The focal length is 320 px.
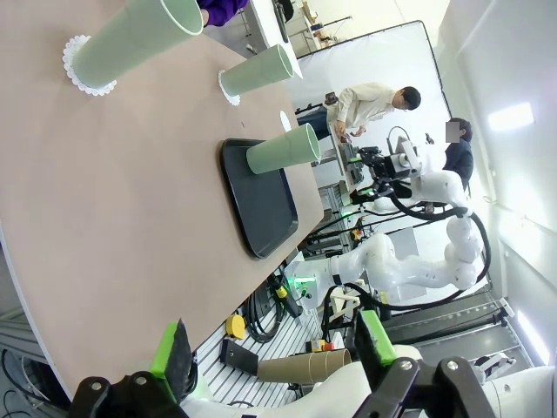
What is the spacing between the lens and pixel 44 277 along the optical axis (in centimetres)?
23.6

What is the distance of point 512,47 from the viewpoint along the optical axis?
252.0 cm

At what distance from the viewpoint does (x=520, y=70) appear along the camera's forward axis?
2539mm

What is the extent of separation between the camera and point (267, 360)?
82.6cm

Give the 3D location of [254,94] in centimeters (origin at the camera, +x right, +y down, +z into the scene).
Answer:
(-5.8, -37.8, 93.3)

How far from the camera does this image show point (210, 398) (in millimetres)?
610

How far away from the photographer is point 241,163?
0.72 metres

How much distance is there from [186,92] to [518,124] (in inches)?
157.77

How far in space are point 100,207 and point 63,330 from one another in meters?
0.14

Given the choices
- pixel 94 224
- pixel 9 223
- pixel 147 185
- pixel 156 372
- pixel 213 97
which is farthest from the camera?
pixel 213 97

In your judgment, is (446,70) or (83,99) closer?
(83,99)

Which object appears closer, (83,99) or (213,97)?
(83,99)

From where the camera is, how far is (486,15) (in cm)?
272.6

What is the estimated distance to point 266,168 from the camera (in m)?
0.71

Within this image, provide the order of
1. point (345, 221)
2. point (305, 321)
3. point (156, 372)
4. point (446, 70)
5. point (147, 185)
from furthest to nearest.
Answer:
point (446, 70) → point (345, 221) → point (305, 321) → point (147, 185) → point (156, 372)

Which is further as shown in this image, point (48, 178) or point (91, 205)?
point (91, 205)

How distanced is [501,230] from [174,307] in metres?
4.99

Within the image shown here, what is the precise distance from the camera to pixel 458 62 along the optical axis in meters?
3.96

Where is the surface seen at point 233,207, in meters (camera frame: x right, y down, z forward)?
(-0.080, -0.017, 0.637)

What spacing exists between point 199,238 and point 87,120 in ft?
0.84

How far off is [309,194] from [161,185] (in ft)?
2.75

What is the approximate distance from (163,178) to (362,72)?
143.78 inches

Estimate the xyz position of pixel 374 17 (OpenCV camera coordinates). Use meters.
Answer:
(1.556, -3.039, 4.012)
